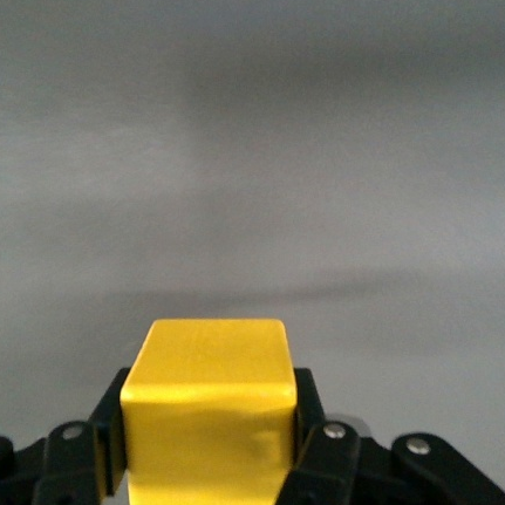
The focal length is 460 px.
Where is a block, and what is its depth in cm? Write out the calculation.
Location: (210, 390)
Opposite edges: (123, 418), (293, 418)
Span in pixels = 293 - 123 = 170 px
Real span: about 4.7 cm
Distance from the camera = focal length * real span / span in pixels = 460 * 4.7 / 170 = 12.7 cm
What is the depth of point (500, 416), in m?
0.29
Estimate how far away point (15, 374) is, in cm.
29.7
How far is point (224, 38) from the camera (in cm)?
24.4
